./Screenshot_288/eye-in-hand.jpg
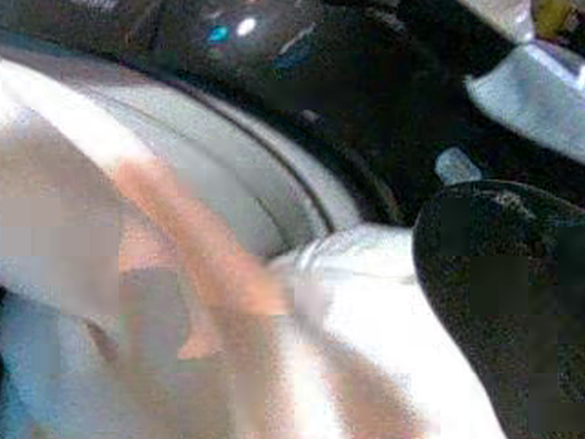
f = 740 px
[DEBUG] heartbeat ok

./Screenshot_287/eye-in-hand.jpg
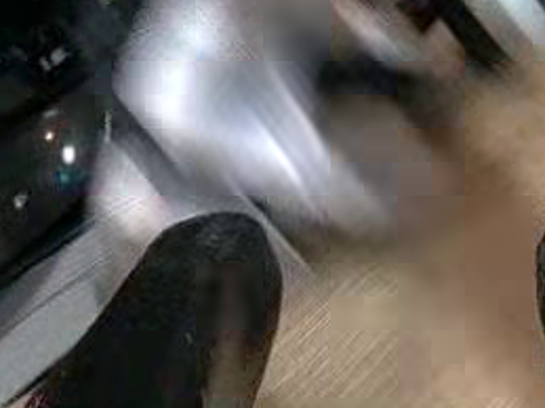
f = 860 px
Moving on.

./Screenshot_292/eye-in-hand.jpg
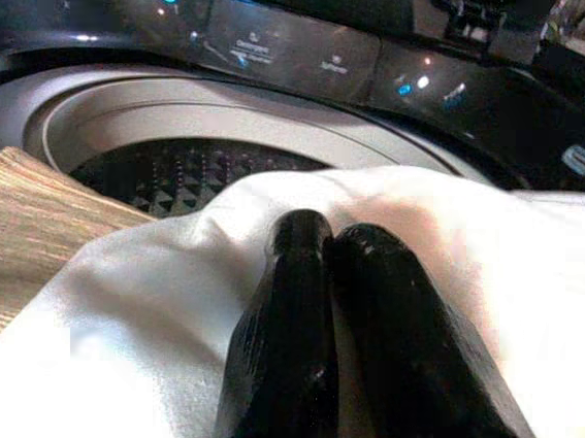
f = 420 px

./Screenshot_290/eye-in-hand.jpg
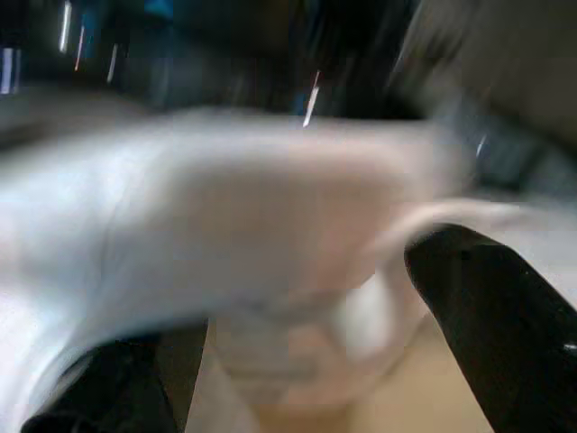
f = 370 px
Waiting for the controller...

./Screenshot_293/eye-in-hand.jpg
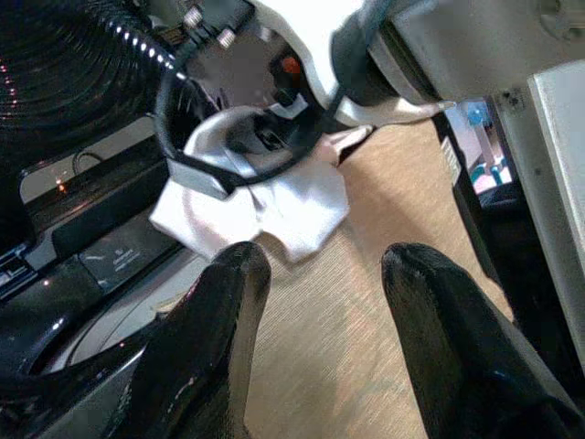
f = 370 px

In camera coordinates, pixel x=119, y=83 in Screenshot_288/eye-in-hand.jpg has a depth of 492 millimeters.
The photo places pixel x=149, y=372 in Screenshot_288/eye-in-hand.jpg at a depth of 76 millimeters.
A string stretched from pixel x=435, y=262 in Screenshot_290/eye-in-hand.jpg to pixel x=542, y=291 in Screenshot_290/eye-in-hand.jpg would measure 22 millimeters.
